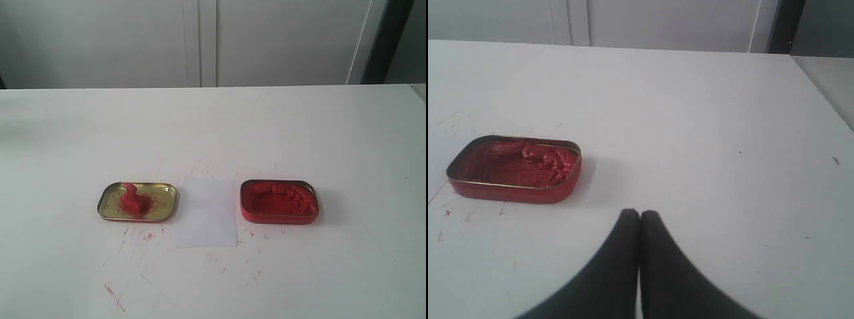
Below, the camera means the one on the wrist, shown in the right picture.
**Could you estimate how far the ink tin at [515, 168] is from the camera?**
35.9 cm.

**Compute the real length of the ink tin at [515, 168].**
13.4 cm.

